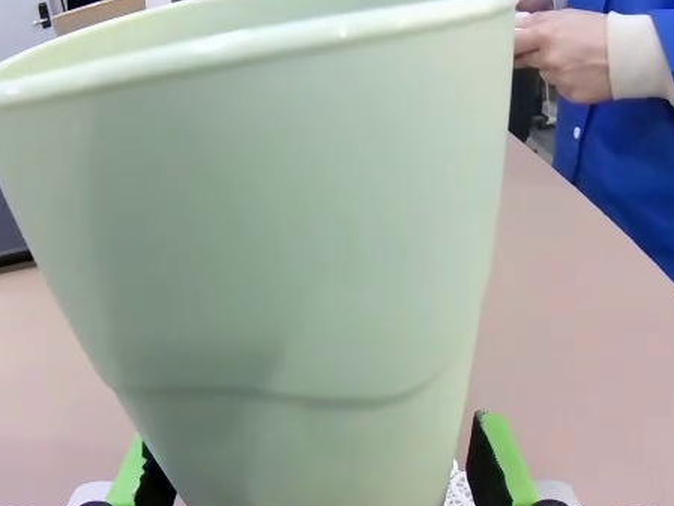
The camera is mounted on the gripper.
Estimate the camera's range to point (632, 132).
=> Its depth is about 0.465 meters.
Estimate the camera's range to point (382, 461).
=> Around 0.084 meters.
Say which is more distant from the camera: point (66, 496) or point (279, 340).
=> Point (66, 496) is more distant.
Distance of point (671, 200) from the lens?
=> 0.442 meters, roughly.
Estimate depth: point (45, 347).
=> 0.267 meters from the camera.
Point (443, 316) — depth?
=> Its depth is about 0.072 meters.
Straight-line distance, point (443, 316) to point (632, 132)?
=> Estimated: 0.494 meters.
